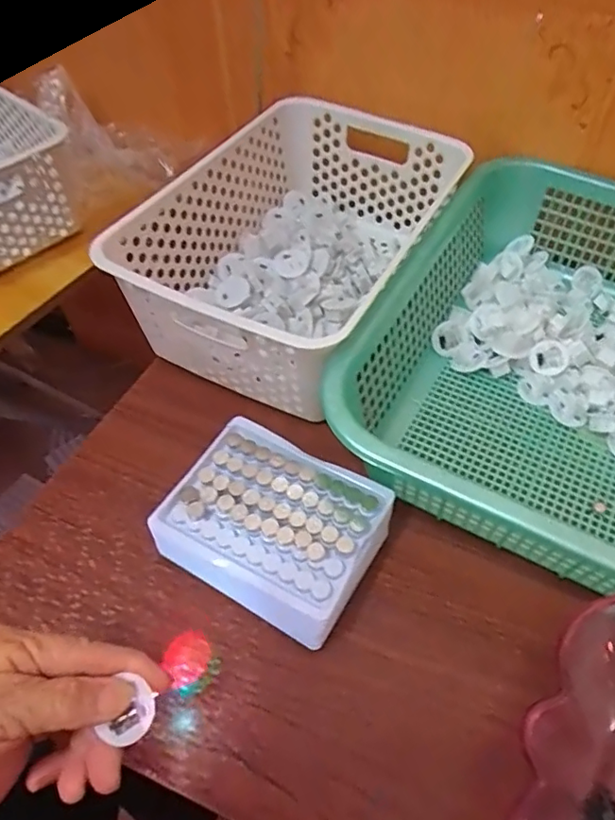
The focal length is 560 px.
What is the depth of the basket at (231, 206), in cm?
50.0
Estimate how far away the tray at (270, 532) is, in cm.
38.0
